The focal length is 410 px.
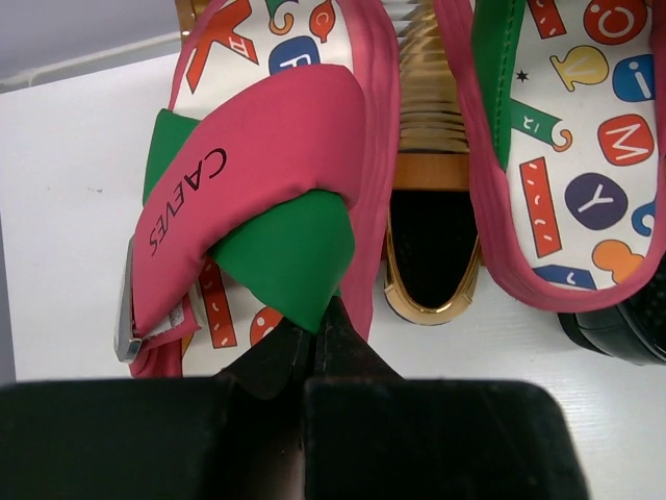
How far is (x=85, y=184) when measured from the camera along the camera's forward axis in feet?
1.46

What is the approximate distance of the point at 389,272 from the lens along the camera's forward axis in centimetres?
27.0

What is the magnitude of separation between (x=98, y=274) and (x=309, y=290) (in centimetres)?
41.3

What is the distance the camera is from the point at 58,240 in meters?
0.45

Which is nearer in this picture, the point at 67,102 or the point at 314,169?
the point at 314,169

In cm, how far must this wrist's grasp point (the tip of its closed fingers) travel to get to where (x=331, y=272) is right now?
3.4

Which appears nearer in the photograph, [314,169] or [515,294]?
[314,169]

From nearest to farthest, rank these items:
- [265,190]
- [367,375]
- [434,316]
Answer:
[367,375] → [265,190] → [434,316]

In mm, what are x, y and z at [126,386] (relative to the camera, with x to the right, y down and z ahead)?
(-18, 11, 34)

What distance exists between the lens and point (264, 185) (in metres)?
0.11

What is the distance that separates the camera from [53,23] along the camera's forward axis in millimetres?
408

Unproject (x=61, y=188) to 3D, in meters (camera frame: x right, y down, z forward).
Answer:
(-0.306, -0.076, 0.451)

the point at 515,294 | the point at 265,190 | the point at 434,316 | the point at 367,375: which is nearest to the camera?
the point at 367,375

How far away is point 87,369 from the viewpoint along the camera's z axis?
1.442 ft

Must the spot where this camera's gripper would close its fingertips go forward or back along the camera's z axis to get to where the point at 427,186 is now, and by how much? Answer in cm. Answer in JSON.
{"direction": "forward", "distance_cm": 8.1}

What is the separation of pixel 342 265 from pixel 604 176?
136 mm

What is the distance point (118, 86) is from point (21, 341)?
0.30 metres

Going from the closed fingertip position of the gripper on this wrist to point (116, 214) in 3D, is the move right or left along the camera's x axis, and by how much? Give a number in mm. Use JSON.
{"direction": "left", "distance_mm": 232}

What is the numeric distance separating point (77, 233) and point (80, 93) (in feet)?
0.52

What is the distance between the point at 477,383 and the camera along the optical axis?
0.03 m

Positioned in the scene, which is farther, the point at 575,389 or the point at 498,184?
the point at 575,389

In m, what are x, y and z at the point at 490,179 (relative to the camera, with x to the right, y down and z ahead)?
(0.074, -0.036, 0.193)

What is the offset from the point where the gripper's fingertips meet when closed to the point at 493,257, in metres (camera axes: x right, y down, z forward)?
(0.084, -0.015, 0.052)

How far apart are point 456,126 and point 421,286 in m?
0.11

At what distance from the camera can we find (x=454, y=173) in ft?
0.74

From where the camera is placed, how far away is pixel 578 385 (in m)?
0.36

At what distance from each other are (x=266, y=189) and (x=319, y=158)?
0.059ft
